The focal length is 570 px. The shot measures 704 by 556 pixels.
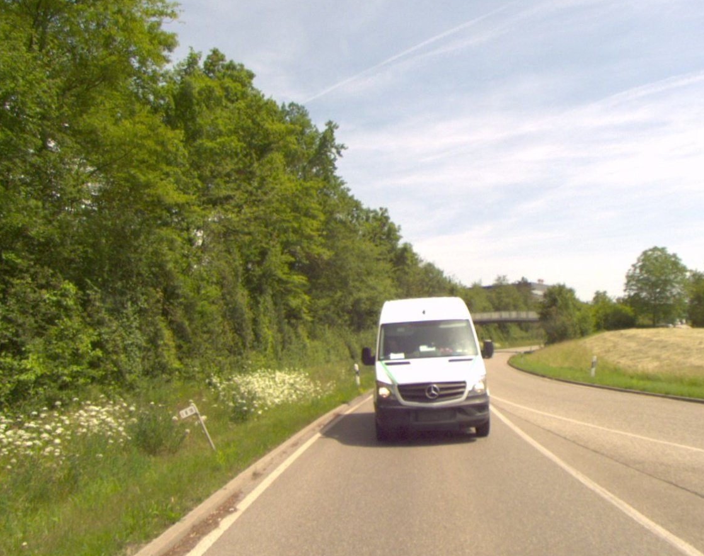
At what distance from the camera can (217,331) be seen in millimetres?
18305

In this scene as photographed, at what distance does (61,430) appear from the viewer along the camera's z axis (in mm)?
9891

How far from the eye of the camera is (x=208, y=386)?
51.3ft

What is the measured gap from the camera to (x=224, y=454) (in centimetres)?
916

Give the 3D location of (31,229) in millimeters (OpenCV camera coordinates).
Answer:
(-5919, -813, 11441)

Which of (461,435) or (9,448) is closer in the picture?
(9,448)

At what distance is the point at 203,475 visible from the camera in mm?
7409

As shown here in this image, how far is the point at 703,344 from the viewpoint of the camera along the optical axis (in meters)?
28.2

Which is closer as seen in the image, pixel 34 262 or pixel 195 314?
pixel 34 262

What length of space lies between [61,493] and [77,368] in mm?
5697

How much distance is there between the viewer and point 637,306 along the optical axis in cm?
7137

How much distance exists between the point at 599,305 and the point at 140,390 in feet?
239

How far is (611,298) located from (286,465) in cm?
7284

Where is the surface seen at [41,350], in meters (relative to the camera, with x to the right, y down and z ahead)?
(-5.92, 1.45, 11.45)

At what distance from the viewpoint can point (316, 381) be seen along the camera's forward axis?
80.7ft

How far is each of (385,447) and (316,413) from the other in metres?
5.40

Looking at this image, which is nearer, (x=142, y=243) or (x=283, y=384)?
(x=142, y=243)

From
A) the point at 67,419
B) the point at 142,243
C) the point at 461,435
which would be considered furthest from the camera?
the point at 142,243

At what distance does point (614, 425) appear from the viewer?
10794 millimetres

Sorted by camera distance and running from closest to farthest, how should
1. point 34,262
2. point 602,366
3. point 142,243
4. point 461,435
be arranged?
point 461,435 < point 34,262 < point 142,243 < point 602,366

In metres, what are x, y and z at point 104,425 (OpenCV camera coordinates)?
(-4.00, 2.44, 9.46)

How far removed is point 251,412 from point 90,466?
5631 millimetres

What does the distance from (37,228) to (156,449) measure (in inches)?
198
